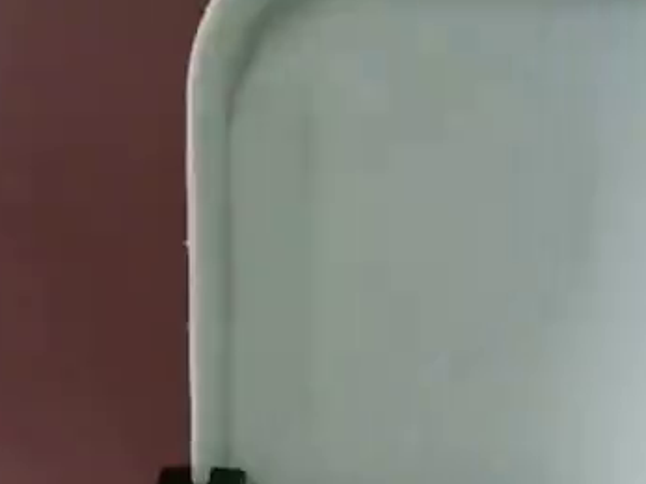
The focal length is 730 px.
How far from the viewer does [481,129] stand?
0.15 meters

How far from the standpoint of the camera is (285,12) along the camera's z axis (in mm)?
146

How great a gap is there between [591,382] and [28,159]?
0.13 meters

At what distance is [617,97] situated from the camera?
0.16 metres

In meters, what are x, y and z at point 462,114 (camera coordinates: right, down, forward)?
(0.028, -0.026, 0.154)

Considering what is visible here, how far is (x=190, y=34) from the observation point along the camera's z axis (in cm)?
15.5

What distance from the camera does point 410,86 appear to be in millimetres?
152

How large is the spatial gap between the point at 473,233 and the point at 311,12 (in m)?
0.06

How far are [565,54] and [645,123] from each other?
23mm

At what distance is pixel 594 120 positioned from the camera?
15.8 centimetres

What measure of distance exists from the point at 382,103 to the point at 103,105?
6.0 centimetres

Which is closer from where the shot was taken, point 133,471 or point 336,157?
point 336,157

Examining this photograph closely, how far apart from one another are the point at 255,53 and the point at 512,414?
0.311ft

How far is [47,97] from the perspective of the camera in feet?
0.49

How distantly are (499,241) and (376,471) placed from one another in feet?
0.19

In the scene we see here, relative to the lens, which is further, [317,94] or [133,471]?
[133,471]

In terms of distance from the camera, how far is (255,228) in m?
0.15

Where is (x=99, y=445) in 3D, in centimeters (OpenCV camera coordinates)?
(-5.5, 5.0, 17.2)

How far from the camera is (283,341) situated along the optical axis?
0.506 feet

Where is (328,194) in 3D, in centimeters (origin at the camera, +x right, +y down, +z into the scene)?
(0.1, -1.0, 15.3)
